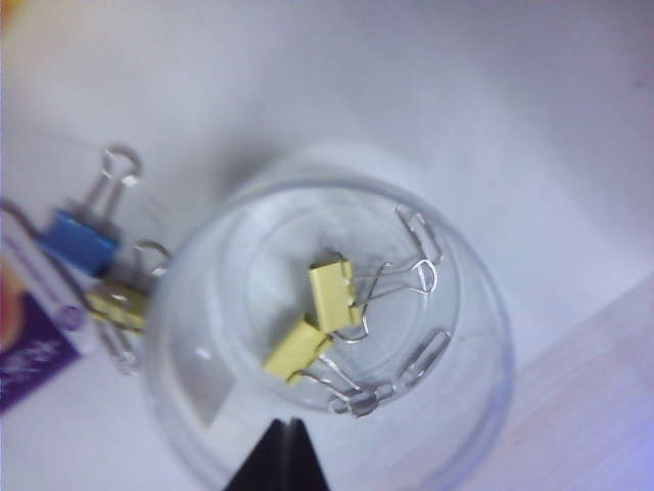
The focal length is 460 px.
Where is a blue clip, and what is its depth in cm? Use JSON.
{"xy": [85, 236], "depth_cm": 18.0}
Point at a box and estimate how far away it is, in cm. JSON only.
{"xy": [337, 338], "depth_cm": 18.8}
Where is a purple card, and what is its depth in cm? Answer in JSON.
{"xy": [30, 338], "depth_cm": 19.0}
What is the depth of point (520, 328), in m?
0.184
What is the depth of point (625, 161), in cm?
17.0
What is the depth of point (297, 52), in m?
0.168
